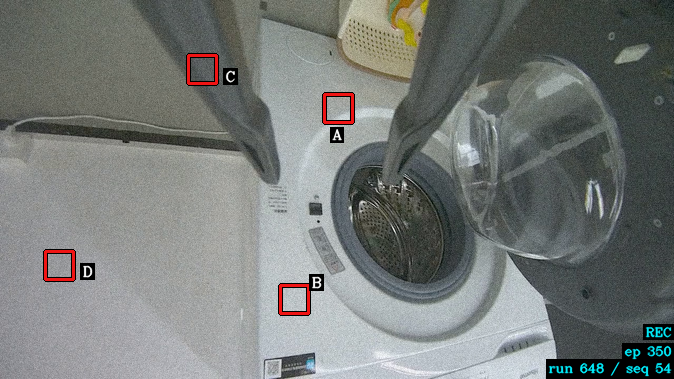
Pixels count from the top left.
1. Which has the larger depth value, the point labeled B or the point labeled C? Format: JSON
{"answer": "point labeled B"}
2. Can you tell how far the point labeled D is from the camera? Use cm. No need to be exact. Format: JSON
{"answer_cm": 67}
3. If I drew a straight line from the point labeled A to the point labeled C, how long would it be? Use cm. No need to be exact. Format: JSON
{"answer_cm": 50}
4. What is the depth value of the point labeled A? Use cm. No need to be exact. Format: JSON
{"answer_cm": 54}
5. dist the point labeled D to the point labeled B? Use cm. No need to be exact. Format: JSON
{"answer_cm": 77}
